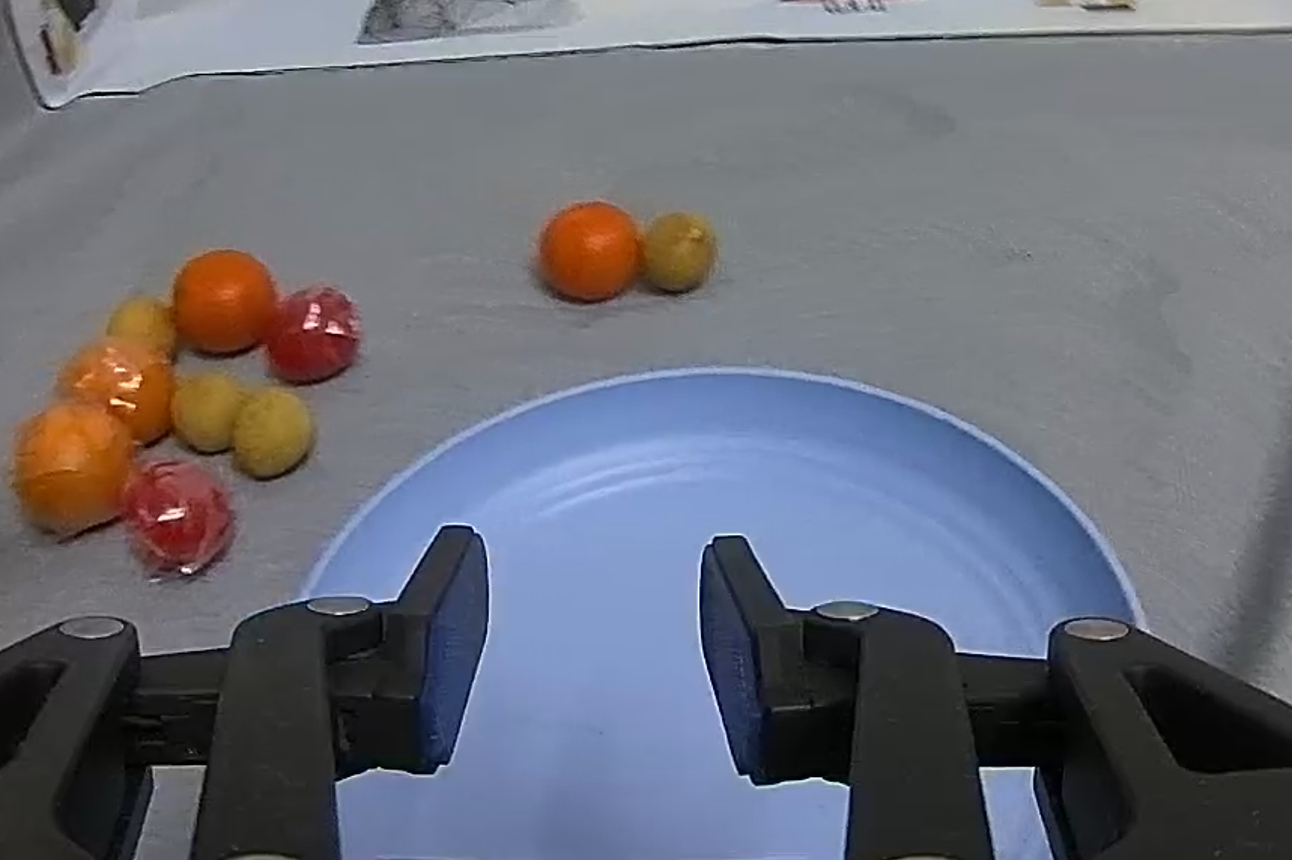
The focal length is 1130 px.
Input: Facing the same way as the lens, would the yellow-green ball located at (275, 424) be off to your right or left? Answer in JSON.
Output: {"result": "left"}
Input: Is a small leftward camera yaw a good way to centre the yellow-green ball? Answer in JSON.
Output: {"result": "yes"}
